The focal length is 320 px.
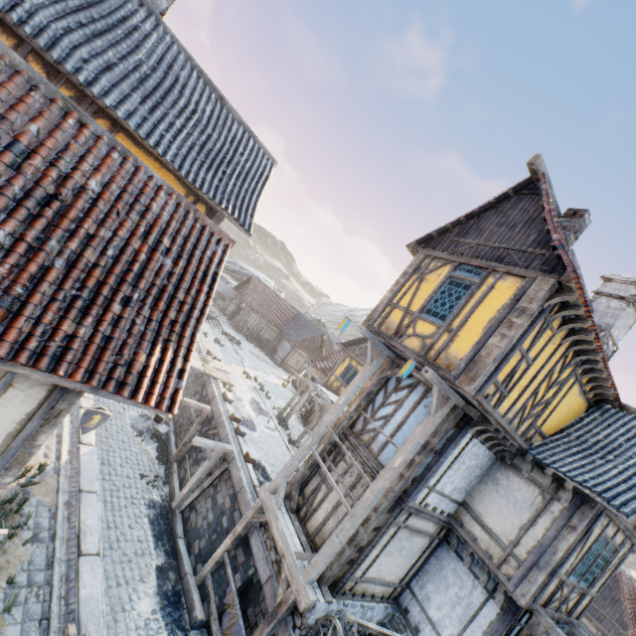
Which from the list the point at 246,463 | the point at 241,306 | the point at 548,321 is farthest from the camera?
the point at 241,306

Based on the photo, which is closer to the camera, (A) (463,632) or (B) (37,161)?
(B) (37,161)

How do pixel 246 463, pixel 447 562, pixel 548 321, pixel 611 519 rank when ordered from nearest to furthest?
pixel 548 321 < pixel 611 519 < pixel 447 562 < pixel 246 463

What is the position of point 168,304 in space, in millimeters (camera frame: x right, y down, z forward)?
(-2710, -243, 5762)

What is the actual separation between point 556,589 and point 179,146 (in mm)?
15087

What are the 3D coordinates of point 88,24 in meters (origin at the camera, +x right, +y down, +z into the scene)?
(-5.33, -6.84, 7.41)

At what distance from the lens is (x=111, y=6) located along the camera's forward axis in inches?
313

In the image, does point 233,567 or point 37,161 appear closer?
point 37,161

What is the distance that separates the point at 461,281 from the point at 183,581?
1231cm

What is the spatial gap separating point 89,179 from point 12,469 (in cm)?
463

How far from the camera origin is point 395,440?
919cm

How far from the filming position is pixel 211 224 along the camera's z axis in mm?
6805

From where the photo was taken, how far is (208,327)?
27.8 meters

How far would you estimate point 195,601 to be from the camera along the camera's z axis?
934cm

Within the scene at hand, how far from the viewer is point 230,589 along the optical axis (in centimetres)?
898

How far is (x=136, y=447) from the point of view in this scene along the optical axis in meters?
14.3

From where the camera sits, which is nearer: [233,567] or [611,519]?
[611,519]

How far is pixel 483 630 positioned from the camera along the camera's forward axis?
7949mm

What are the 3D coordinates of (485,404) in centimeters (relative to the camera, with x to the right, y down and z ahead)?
(365, 190, 694)

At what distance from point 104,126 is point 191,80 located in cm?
336

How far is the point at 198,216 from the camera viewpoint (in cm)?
659

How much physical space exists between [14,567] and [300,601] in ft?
18.7

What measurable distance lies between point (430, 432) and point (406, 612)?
591cm
